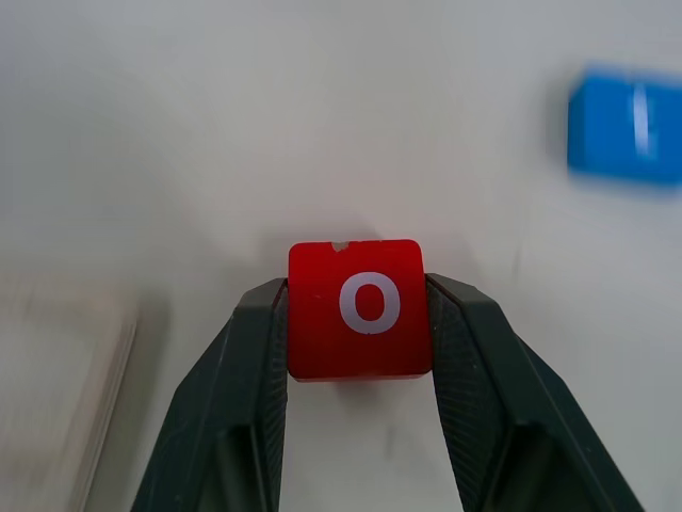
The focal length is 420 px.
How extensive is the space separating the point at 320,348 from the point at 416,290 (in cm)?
2.5

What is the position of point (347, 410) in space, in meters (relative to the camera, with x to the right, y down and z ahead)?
(0.003, 0.040, 0.109)

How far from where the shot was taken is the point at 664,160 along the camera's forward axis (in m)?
0.12

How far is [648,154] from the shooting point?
4.85 inches

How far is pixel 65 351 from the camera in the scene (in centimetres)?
11.8

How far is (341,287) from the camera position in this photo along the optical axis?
9.6 centimetres

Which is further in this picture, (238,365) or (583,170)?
(583,170)

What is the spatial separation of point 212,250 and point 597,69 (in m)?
0.14

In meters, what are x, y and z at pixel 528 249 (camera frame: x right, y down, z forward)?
(0.058, -0.002, 0.125)

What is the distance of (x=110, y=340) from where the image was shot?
0.12 m

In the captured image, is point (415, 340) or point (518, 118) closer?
point (415, 340)

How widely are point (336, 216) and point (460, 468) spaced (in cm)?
7.9

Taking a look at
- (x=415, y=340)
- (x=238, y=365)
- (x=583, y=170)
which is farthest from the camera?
(x=583, y=170)

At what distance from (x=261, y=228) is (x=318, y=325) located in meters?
0.05

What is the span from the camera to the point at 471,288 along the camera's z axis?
0.09 meters

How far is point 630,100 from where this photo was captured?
0.417 ft

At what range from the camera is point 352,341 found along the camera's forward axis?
92mm

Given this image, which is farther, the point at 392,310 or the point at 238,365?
the point at 392,310

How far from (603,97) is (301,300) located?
0.11 metres

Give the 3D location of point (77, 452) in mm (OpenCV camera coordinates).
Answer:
(-68, 52, 109)

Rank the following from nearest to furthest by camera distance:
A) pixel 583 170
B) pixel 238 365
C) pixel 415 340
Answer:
1. pixel 238 365
2. pixel 415 340
3. pixel 583 170

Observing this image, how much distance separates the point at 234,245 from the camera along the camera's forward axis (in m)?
0.13
